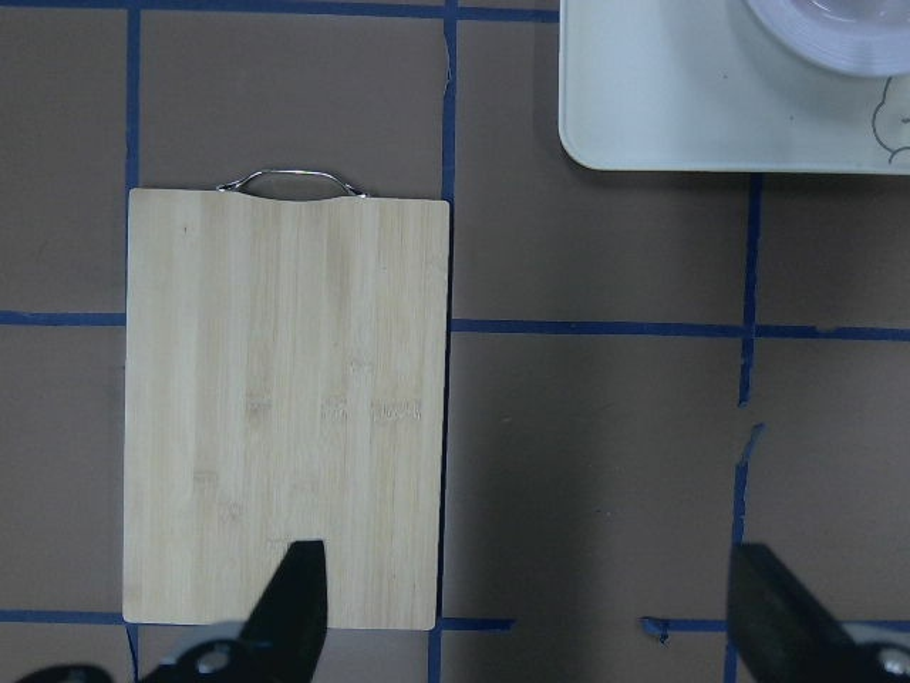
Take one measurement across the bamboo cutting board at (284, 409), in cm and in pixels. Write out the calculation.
Real size ≈ 24.1 cm
Edge pixels: (127, 405), (442, 414)
Size in pixels = √((442 − 127)² + (414 − 405)²) = 315 px
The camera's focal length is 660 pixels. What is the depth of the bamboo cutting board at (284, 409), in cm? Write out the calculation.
Depth = focal length × real size / size in pixels = 660 × 24.1 / 315 = 50.5 cm
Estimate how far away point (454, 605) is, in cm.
52.8
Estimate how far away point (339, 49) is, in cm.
50.5
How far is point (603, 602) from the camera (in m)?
0.53
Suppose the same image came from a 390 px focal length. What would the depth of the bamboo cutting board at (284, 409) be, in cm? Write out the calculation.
Depth = focal length × real size / size in pixels = 390 × 24.1 / 315 = 29.8 cm
